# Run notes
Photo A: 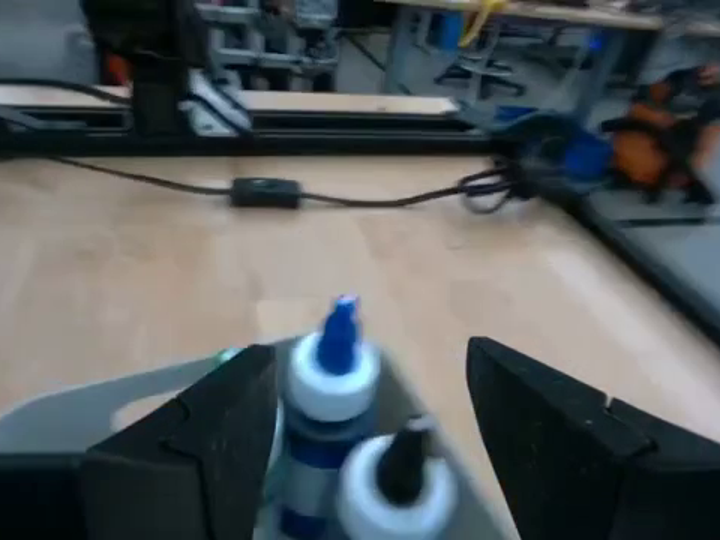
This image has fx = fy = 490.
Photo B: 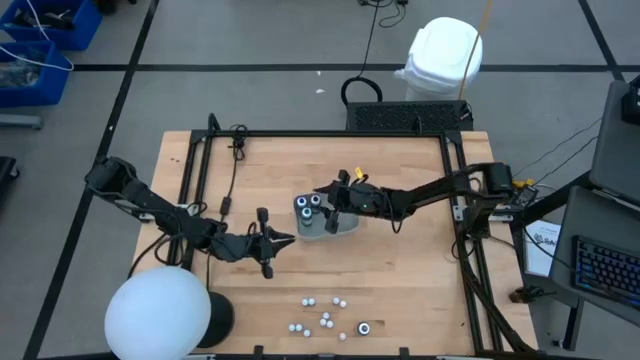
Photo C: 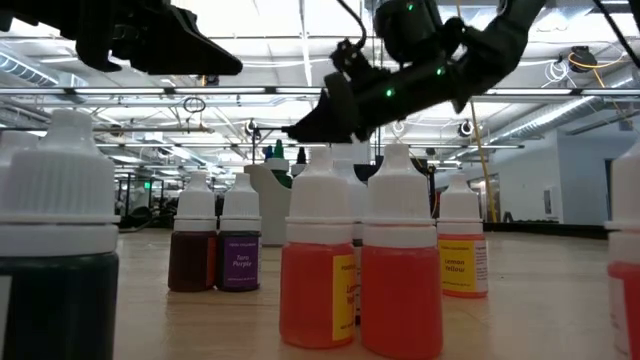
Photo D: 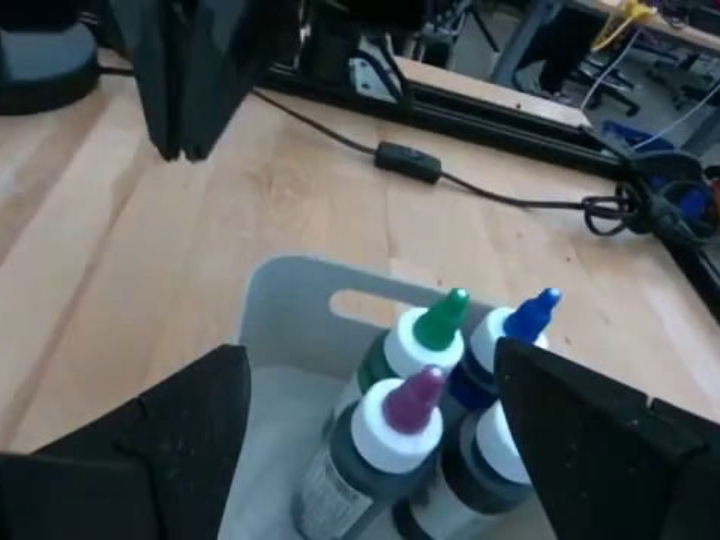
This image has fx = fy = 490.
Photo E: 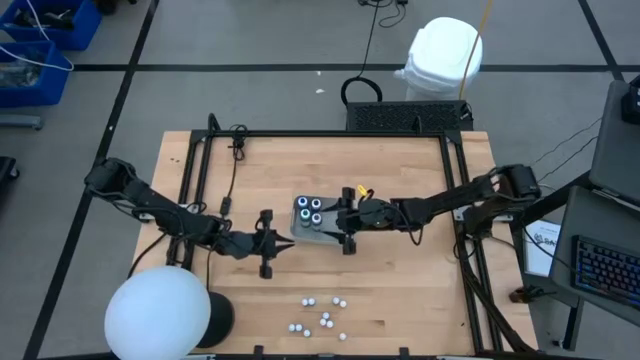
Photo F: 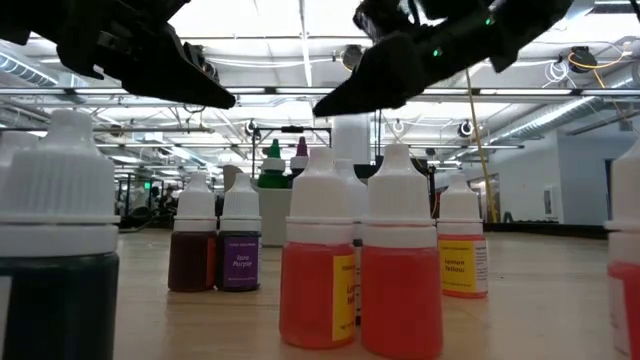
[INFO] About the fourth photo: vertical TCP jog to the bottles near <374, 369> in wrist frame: 4.5 cm down
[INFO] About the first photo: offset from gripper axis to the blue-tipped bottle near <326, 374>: 1.1 cm left and 2.3 cm down
